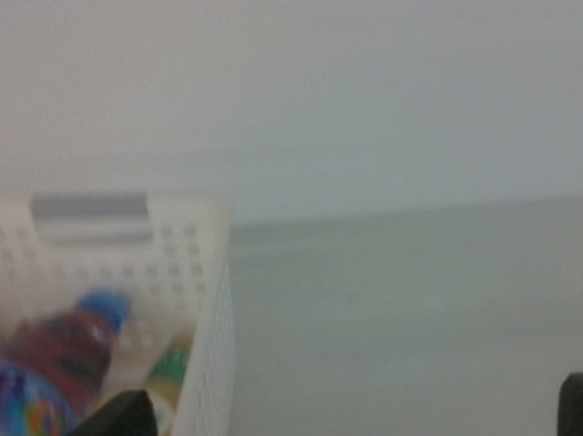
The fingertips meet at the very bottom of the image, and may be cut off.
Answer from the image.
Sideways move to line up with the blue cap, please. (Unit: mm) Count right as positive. -166
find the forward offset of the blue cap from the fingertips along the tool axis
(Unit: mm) 306
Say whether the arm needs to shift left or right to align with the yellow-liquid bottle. left
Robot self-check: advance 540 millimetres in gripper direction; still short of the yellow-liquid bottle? No
